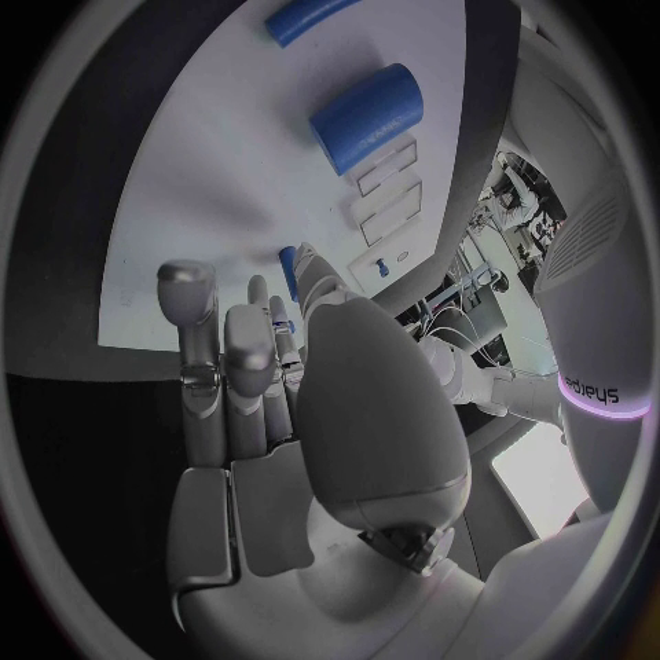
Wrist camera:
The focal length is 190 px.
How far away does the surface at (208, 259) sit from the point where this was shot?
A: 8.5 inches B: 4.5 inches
B: 4.5 inches
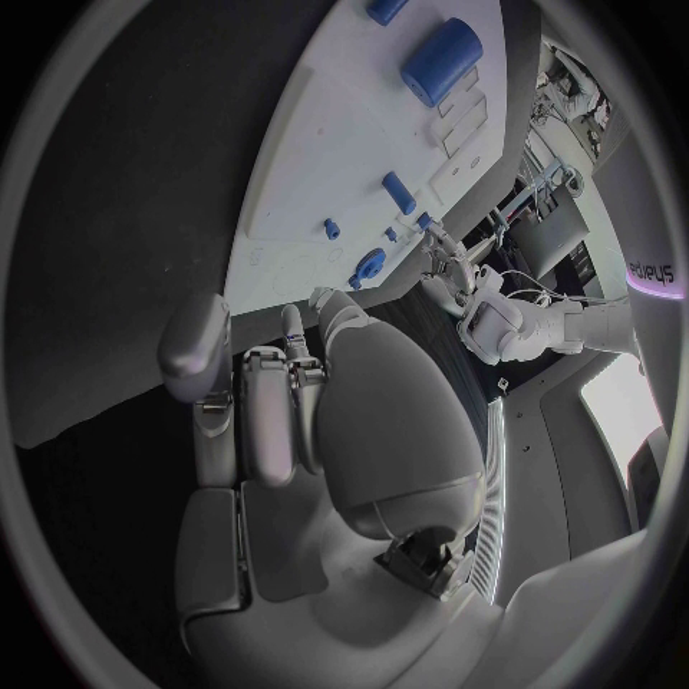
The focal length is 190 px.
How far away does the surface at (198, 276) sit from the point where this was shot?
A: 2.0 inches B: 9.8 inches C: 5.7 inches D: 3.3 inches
C: 5.7 inches
